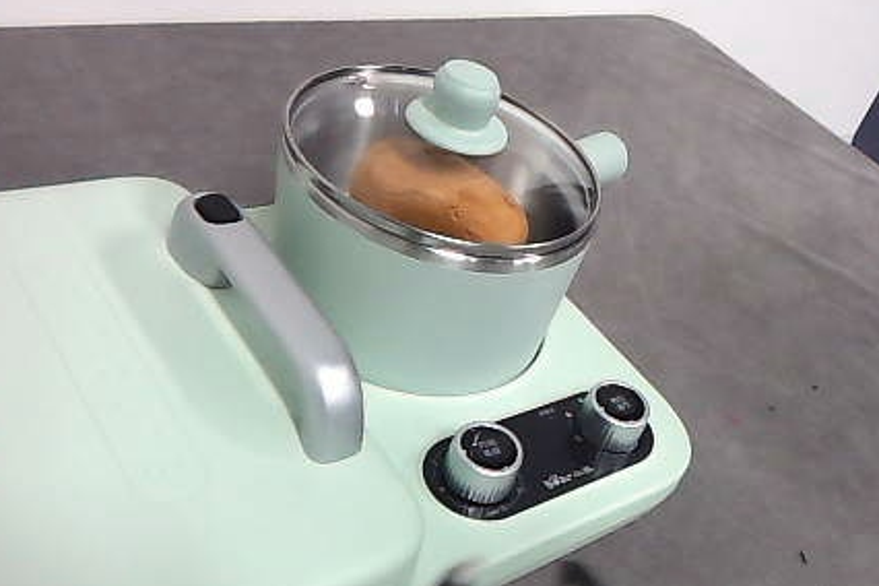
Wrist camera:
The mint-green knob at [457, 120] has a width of 44 millimeters.
